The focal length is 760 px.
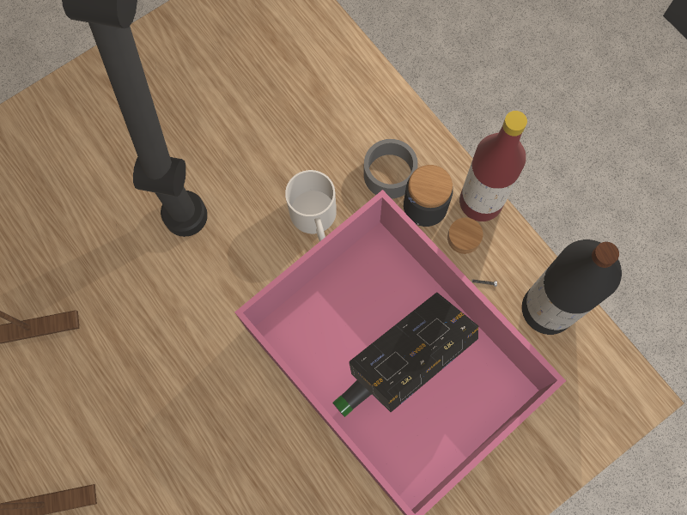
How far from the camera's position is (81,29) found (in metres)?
2.485

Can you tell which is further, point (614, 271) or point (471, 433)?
point (471, 433)

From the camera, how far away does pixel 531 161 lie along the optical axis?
2.324m

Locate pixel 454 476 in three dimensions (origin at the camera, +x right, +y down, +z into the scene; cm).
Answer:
(15.7, 31.0, 107.6)

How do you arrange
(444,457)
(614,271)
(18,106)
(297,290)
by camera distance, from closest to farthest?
(614,271) → (444,457) → (297,290) → (18,106)

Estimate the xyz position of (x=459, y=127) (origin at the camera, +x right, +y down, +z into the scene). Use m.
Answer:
(0.358, -0.403, 2.361)

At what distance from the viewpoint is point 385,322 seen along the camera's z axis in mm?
1260

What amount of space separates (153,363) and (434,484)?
0.492m

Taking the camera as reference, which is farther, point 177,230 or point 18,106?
point 18,106

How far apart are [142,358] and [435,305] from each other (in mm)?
487

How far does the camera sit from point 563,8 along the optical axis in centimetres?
248.0

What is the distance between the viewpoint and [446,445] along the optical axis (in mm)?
1201

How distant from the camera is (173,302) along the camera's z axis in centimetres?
127.9

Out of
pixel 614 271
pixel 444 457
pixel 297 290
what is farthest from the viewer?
pixel 297 290

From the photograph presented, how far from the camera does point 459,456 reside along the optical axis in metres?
1.196

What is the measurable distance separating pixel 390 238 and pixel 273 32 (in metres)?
0.460

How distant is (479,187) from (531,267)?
19.1 cm

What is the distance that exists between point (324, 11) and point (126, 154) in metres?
0.456

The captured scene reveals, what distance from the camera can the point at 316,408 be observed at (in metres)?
1.105

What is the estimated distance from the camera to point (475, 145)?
92.22 inches

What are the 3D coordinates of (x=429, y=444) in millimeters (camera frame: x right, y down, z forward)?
(136, 294, 1202)

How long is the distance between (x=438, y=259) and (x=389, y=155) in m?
0.257

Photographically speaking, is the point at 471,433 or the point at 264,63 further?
the point at 264,63
